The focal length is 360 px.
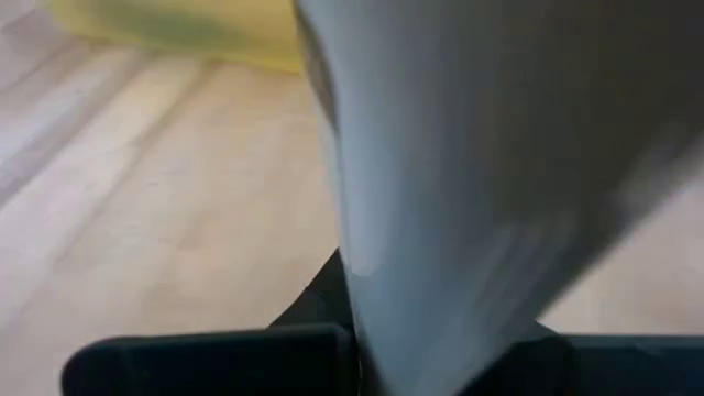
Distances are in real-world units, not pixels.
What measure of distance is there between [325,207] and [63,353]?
0.387 feet

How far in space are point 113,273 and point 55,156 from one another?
9.0 centimetres

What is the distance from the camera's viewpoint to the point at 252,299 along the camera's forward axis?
5.76 inches

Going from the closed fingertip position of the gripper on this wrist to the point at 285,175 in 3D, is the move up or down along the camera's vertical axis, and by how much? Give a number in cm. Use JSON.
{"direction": "up", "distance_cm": 3.2}

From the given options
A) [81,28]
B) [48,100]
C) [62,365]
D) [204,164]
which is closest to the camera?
[62,365]

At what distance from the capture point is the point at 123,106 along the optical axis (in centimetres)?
21.7

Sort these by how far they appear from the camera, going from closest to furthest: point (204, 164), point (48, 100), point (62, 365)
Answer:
point (62, 365), point (204, 164), point (48, 100)

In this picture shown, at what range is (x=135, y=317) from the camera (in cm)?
14.2

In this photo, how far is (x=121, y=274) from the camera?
0.499 feet

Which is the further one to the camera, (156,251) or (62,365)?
(156,251)

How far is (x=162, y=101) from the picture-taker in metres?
0.219

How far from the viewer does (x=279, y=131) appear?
0.671ft

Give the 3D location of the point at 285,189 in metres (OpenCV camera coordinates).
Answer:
(-0.035, -0.005, 0.180)

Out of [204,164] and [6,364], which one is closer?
[6,364]

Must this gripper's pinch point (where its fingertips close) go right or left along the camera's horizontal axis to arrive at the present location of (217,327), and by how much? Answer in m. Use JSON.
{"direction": "left", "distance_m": 0.065}

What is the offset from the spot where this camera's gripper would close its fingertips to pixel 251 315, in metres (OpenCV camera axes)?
(-0.052, 0.028, 0.033)

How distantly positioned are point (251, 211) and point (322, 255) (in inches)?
1.68

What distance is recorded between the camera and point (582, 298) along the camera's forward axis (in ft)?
0.483

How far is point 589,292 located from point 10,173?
28.7 cm

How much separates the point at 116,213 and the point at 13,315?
0.054 m

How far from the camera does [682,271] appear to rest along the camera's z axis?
0.154 metres

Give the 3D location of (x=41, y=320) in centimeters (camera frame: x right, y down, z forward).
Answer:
(-12.5, 4.8, 14.0)

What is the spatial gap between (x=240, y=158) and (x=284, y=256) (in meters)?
0.066

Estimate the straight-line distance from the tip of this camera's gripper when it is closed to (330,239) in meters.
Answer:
0.059

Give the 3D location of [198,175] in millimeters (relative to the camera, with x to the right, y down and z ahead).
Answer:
(-81, -13, 185)

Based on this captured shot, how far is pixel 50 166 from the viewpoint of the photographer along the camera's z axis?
0.188m

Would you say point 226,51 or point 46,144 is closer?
point 46,144
